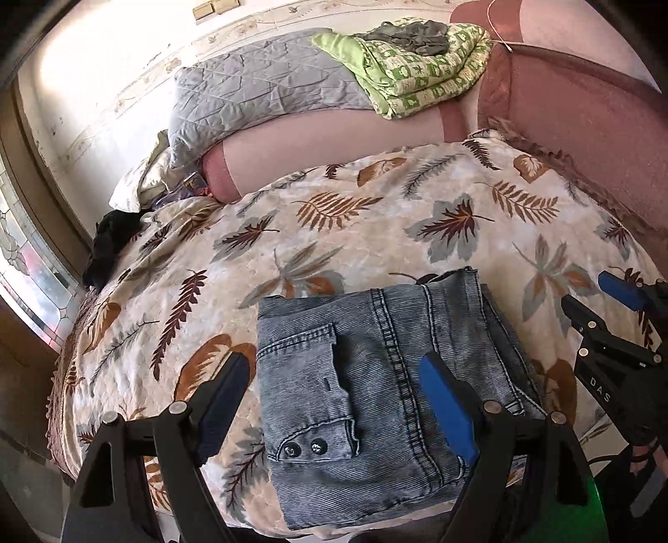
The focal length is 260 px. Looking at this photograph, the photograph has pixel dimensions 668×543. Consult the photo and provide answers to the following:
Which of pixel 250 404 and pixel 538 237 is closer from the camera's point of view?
pixel 250 404

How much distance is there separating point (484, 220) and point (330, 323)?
308 millimetres

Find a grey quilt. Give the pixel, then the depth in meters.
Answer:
(259, 92), 0.498 meters

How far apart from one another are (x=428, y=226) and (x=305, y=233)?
0.677 feet

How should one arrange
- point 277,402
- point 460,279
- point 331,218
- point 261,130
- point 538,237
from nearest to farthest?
point 277,402 → point 460,279 → point 538,237 → point 331,218 → point 261,130

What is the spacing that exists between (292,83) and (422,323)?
2.102ft

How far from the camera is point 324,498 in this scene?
135mm

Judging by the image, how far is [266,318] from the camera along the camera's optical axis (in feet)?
0.851

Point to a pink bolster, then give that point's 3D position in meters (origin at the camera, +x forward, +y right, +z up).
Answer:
[334, 146], at (0.617, 0.004, 0.377)

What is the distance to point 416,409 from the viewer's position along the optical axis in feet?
0.548

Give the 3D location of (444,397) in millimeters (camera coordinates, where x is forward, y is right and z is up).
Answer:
(75, 37, -37)

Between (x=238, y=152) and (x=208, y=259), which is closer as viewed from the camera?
(x=208, y=259)

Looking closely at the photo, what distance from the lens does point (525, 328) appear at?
0.729 feet

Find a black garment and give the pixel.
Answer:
[109, 247]

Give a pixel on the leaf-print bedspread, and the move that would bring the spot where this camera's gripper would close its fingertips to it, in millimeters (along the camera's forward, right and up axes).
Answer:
(334, 234), offset (285, 2, 121)

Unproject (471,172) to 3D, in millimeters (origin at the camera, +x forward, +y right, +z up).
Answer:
(441, 288, 240)

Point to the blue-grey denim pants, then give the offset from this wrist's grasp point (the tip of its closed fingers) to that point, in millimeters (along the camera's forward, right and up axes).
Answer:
(376, 389), offset (48, 32, -41)

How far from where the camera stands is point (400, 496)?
125 mm

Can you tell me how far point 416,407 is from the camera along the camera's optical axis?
6.60 inches

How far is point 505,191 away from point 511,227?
0.122 m

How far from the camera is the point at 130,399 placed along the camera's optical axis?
0.272 meters

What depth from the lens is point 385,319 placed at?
213 mm

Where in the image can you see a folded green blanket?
(418, 71)
